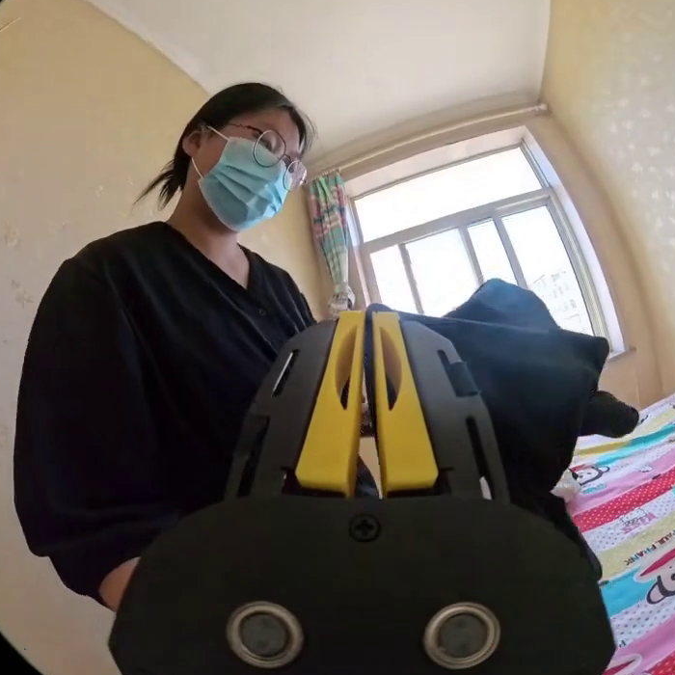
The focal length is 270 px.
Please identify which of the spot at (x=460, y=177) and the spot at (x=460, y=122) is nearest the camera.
The spot at (x=460, y=122).

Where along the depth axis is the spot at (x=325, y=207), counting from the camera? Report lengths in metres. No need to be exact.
1.9m.

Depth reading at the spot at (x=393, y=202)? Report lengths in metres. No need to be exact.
2.0m.

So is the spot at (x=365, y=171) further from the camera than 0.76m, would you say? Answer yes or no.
Yes.

